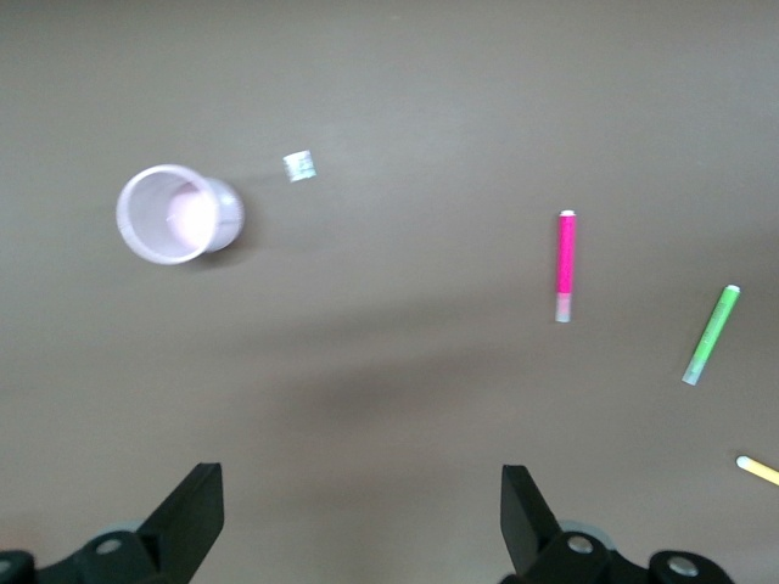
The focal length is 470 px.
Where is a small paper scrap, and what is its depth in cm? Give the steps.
Position in the image: (297, 166)
Edges: (285, 170), (313, 162)
Apparent size = sqrt((313 - 285)^2 + (170 - 162)^2) = 29 px
Physical size ≈ 3.2 cm
Distance = focal length * physical size / apparent size = 470 * 3.2 / 29 = 51.9 cm
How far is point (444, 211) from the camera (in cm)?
53.7
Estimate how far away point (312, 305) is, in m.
0.549
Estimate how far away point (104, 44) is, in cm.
49.1
